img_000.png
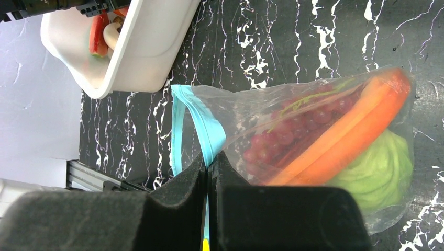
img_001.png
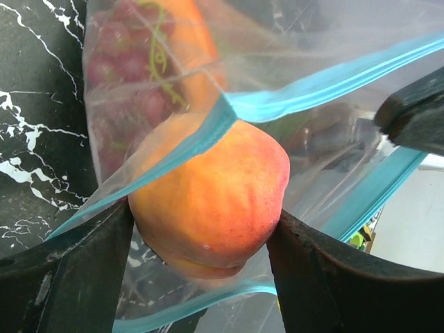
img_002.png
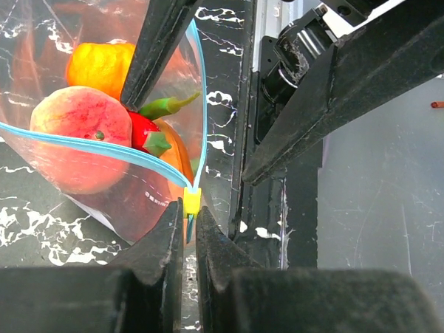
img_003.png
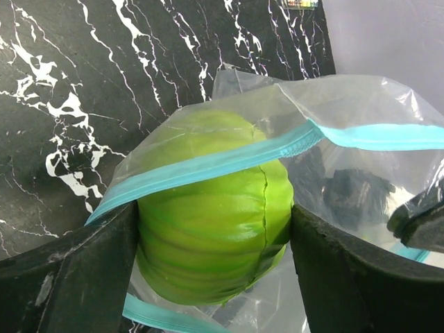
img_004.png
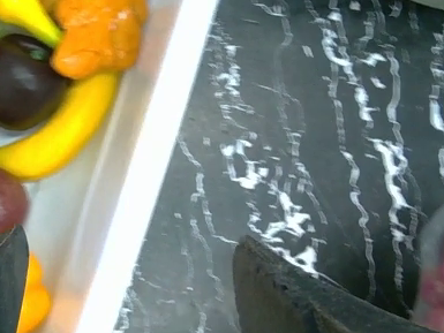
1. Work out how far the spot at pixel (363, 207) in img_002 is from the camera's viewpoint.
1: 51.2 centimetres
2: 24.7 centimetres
1
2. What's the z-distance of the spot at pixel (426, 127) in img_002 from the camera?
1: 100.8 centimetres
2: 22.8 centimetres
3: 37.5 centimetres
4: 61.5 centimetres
4
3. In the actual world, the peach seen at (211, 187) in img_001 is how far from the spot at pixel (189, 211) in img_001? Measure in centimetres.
1.2 centimetres
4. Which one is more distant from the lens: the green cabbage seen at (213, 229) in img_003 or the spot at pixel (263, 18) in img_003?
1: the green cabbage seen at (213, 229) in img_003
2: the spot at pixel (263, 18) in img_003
2
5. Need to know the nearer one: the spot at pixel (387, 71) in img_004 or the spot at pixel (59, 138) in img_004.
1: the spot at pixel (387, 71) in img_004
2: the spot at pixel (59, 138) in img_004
2
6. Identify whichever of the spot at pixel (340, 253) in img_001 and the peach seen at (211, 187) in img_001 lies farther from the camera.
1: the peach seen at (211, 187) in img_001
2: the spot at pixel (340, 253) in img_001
1
